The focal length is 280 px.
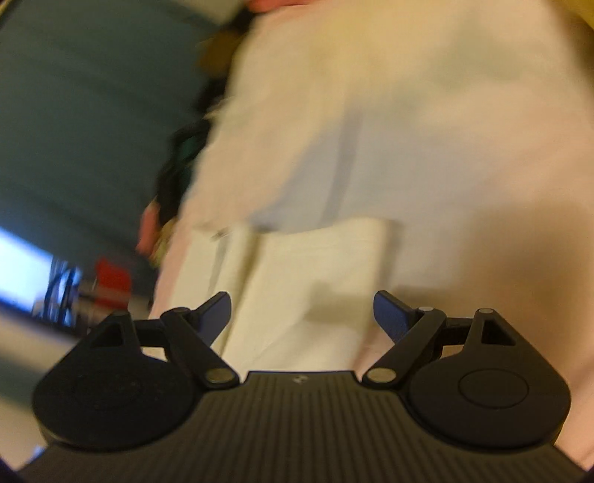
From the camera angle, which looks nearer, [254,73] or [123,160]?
[254,73]

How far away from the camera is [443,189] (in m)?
0.190

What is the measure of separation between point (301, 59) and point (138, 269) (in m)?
1.590

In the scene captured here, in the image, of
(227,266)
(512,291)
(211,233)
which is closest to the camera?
(512,291)

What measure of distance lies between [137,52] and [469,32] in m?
1.841

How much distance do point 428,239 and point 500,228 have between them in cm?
5.6

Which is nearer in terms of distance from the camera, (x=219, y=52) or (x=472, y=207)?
(x=472, y=207)

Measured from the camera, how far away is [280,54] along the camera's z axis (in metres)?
0.481

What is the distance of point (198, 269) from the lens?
0.459 meters

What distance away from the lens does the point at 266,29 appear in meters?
0.563

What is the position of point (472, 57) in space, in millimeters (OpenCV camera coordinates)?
(161, -168, 186)

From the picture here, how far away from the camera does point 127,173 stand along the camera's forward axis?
1387mm

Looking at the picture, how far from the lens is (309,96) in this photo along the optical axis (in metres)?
0.366

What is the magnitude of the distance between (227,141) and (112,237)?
1.334 m

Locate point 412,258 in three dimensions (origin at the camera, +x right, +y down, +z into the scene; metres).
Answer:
(0.081, 0.019, 0.194)

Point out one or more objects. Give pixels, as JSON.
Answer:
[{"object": "folded white cloth", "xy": [304, 282]}, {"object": "dark green floor", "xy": [74, 112]}]

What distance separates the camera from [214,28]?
4.751 ft

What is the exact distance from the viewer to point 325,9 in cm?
42.5
